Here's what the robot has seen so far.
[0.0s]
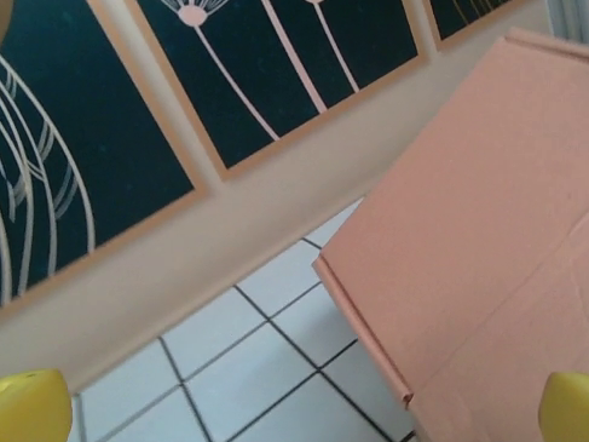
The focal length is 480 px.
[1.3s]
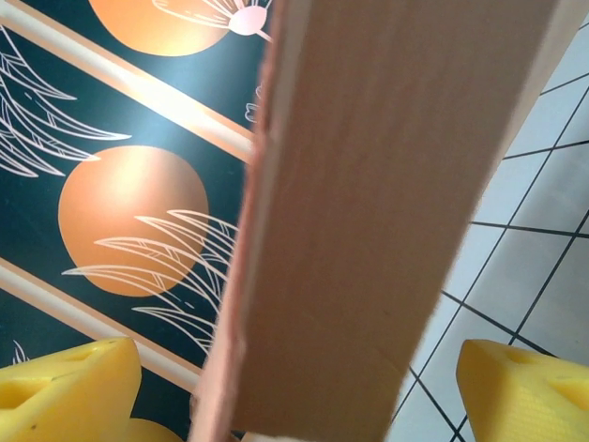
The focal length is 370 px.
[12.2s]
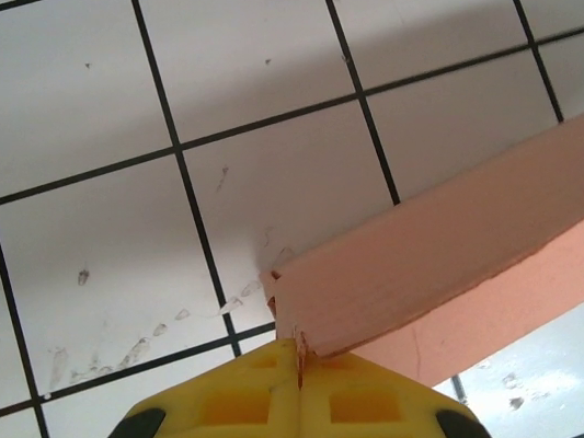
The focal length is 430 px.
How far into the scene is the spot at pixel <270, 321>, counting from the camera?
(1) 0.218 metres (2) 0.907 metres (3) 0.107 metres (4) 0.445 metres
(1) 0.218 metres
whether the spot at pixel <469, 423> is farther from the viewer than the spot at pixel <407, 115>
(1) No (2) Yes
(1) No
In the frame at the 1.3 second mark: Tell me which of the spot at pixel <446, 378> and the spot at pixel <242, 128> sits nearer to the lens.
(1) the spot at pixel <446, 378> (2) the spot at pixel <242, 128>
(1) the spot at pixel <446, 378>
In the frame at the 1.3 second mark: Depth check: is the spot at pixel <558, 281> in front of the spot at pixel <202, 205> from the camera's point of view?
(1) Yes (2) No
(1) Yes
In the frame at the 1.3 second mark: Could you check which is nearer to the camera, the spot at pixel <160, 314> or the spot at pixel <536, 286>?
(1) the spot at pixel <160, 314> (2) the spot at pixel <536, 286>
(2) the spot at pixel <536, 286>
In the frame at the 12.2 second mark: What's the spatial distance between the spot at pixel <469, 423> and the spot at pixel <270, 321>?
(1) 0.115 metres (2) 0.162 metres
(2) 0.162 metres
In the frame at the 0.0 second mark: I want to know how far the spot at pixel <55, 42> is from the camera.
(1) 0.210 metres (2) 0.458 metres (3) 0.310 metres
(2) 0.458 metres
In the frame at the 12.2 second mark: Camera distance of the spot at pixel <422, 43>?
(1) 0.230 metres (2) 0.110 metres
(1) 0.230 metres
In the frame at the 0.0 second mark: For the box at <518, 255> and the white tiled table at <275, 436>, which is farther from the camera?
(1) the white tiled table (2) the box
(1) the white tiled table
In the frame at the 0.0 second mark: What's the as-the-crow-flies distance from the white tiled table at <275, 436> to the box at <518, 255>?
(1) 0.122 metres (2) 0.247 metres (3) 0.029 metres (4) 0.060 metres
(2) 0.247 metres
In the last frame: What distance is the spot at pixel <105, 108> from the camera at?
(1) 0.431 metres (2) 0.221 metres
(2) 0.221 metres
